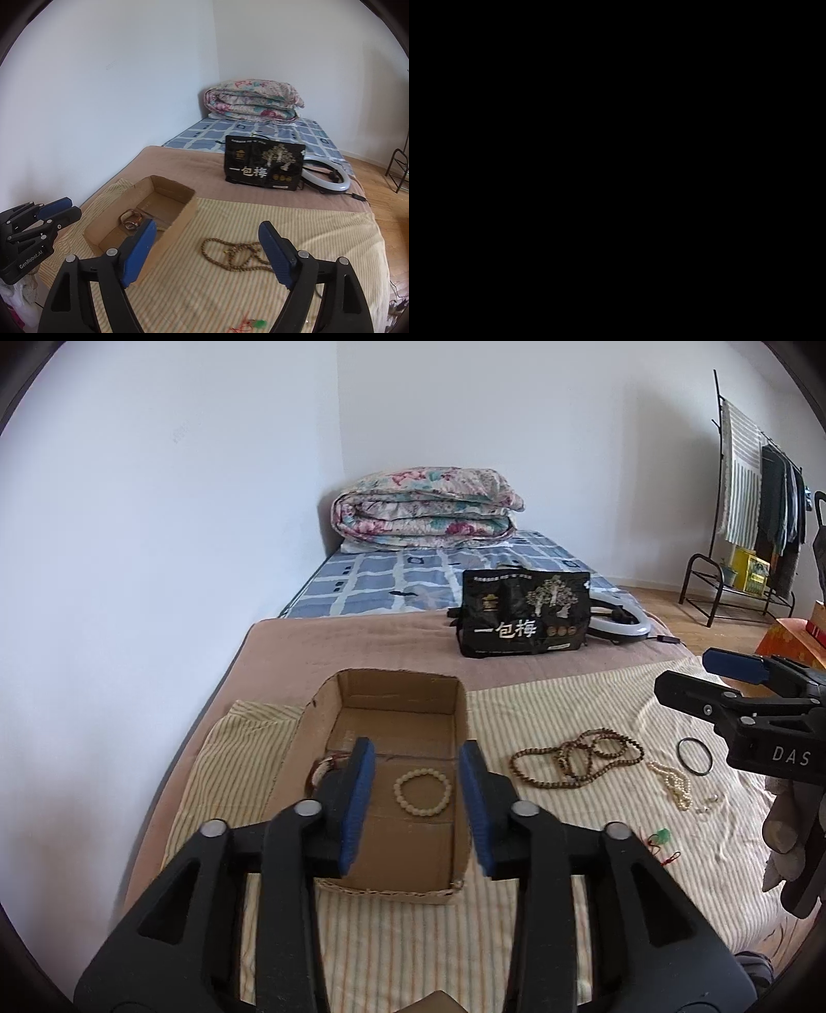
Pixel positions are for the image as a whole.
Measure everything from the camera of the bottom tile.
**Work out how much farther the spot at (x=256, y=484) lies from the camera than the black printed bag near (x=525, y=620) does. In centimetres, please.**
8.2 centimeters behind.

**distance camera the folded floral quilt near (x=426, y=508)
In centimetres, please.**
Approximately 110.3 centimeters.

**What's the depth of the spot at (x=316, y=555) in this frame in centimetres?**
The camera is 106.3 centimeters from the spot at (x=316, y=555).

**which is nearer, the spot at (x=447, y=403) or the spot at (x=541, y=845)**
It looks like the spot at (x=541, y=845) is nearer.

